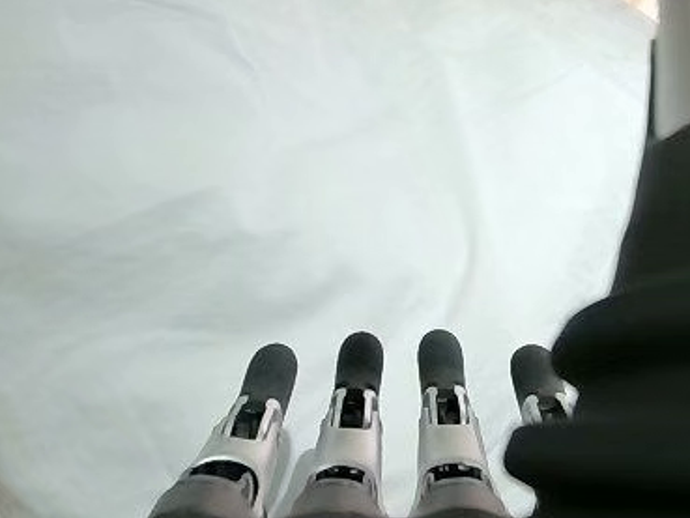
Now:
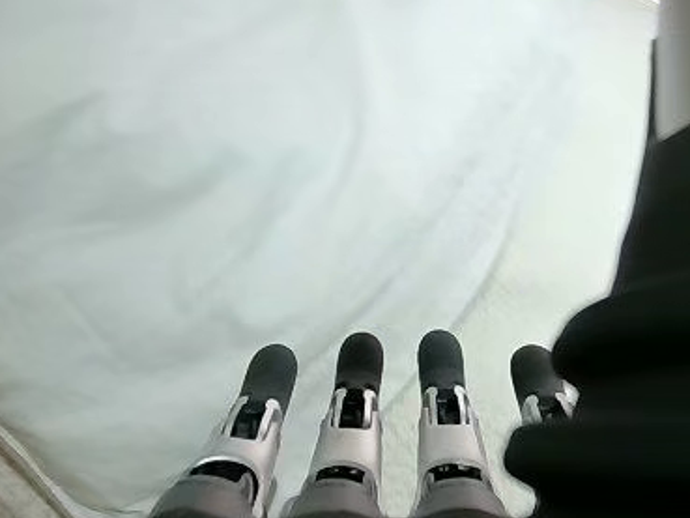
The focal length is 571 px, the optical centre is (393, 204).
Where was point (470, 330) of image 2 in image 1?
hidden
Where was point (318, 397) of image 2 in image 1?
out of view
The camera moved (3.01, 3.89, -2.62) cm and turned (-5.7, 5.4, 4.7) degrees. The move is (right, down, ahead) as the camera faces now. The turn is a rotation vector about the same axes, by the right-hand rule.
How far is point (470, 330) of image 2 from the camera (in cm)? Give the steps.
In image 1: hidden, so can't triangulate
Estimated depth ≈ 34.4 cm
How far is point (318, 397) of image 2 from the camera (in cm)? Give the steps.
In image 1: out of view, so can't triangulate
Estimated depth ≈ 31.6 cm
